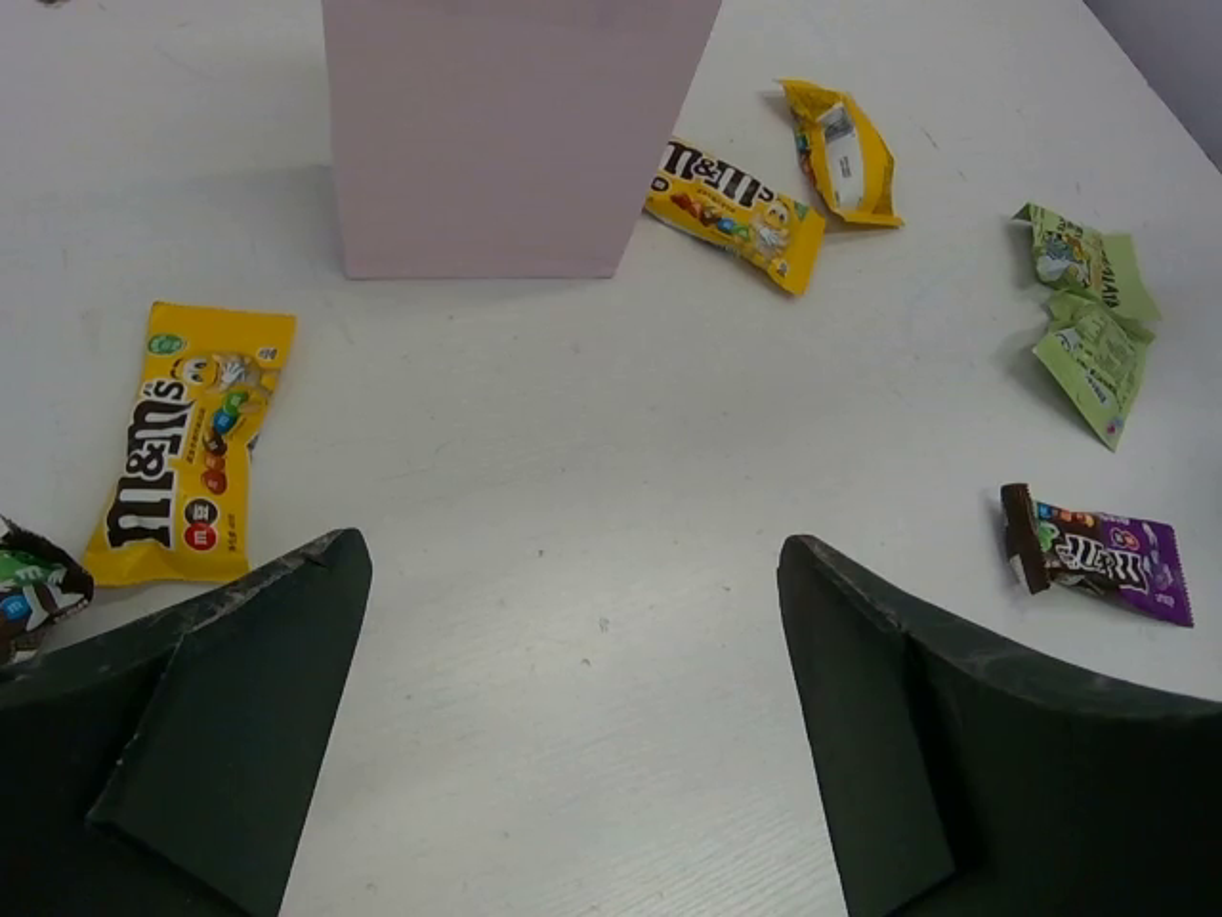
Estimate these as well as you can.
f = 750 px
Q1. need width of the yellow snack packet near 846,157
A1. 51 millimeters.

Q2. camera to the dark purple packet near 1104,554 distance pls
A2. 412 millimeters.

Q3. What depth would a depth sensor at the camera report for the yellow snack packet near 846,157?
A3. 485 millimeters.

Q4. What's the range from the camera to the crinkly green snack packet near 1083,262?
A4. 513 millimeters.

